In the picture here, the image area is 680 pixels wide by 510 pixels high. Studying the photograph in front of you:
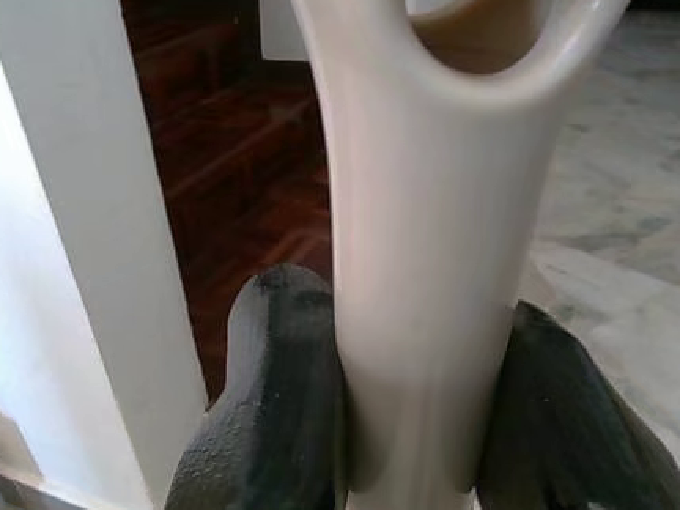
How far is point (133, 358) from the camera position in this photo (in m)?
0.725

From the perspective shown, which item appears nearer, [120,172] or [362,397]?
[362,397]

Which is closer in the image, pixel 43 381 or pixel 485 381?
pixel 485 381

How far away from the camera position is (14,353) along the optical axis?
763mm

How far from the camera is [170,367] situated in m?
0.795

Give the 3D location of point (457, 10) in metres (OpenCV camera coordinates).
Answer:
(0.012, -0.026, 0.067)

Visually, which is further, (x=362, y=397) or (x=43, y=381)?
(x=43, y=381)

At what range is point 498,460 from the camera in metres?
0.075

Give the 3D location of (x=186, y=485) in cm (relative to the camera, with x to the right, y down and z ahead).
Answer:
(-1.5, 2.2, 6.1)

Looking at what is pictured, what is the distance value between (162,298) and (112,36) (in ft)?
0.971

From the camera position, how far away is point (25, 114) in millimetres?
530

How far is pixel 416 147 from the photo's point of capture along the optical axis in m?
0.057

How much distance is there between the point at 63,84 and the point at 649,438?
0.587 metres

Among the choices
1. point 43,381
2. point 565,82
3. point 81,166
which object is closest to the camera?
point 565,82

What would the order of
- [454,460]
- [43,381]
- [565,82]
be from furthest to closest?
[43,381] → [454,460] → [565,82]

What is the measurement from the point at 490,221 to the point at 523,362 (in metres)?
0.023

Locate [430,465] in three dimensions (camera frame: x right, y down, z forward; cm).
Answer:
(1.1, 2.7, 8.0)

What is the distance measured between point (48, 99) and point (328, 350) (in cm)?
55.1

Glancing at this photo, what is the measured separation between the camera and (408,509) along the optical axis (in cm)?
8.6

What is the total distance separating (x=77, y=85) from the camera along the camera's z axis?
1.879 feet

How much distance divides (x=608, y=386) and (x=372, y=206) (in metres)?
0.035

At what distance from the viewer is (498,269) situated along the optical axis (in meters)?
0.064

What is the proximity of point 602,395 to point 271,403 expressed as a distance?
0.036 meters
